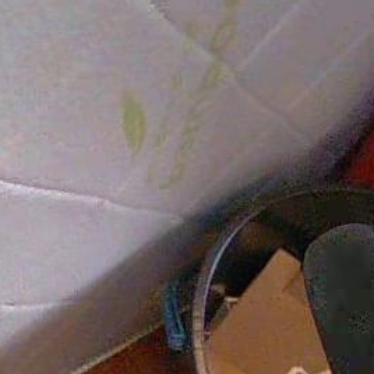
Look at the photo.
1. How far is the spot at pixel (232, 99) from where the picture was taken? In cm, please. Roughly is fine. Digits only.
32
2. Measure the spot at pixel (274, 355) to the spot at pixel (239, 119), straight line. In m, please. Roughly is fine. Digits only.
0.26
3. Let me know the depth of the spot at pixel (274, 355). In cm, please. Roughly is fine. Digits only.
52
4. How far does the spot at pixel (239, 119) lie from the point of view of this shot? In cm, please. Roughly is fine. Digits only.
35
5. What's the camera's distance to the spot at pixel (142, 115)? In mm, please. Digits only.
268
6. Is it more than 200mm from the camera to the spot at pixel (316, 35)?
yes
